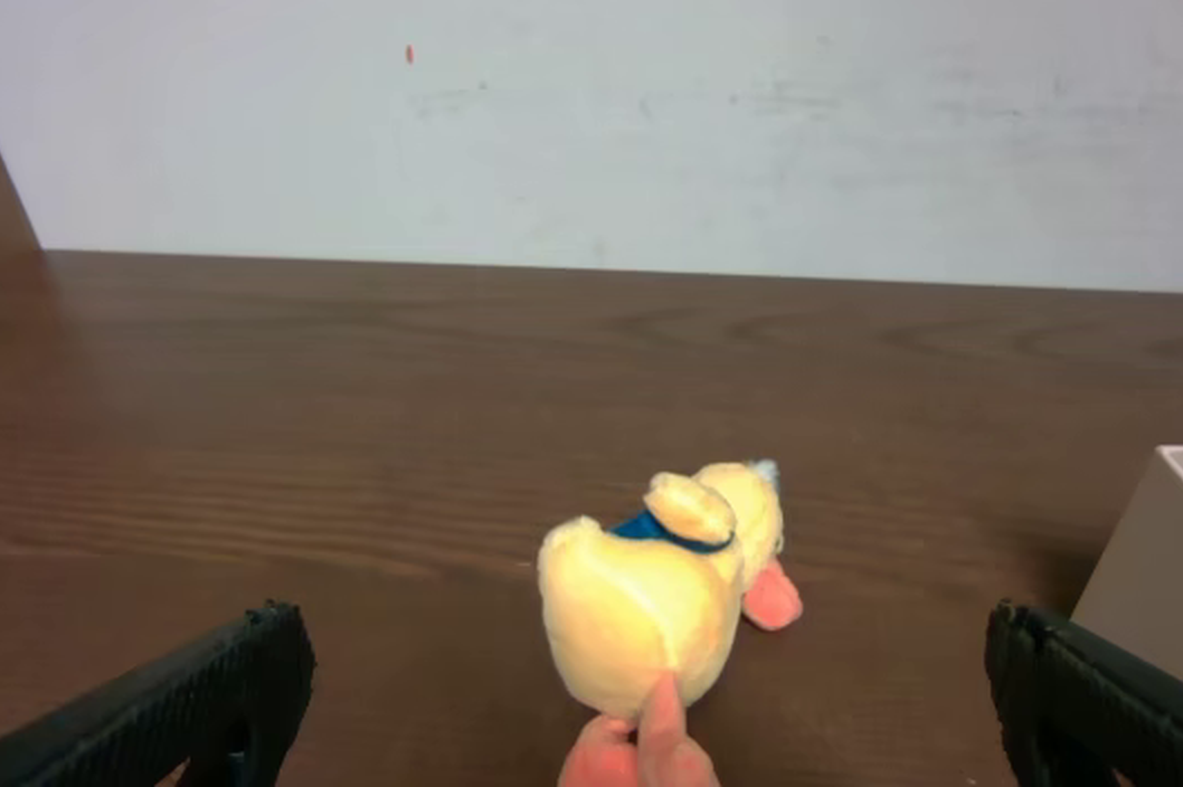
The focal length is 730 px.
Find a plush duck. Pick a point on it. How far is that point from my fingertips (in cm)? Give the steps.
Where the fingertips would meet: pixel (636, 642), depth ≈ 9.5 cm
Plush duck: pixel (649, 584), depth ≈ 23.7 cm
Ahead = object depth − fingertip depth = 23.7 − 9.5 = 14.2 cm
Right of the fingertips ≈ 0.3 cm
Down from the fingertips ≈ 3.1 cm
Distance = √(ahead² + right² + down²) = √(14.2² + 0.3² + 3.1²) = 14.5 cm
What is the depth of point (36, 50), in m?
0.534
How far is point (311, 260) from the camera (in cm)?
61.3
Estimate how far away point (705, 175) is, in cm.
55.5
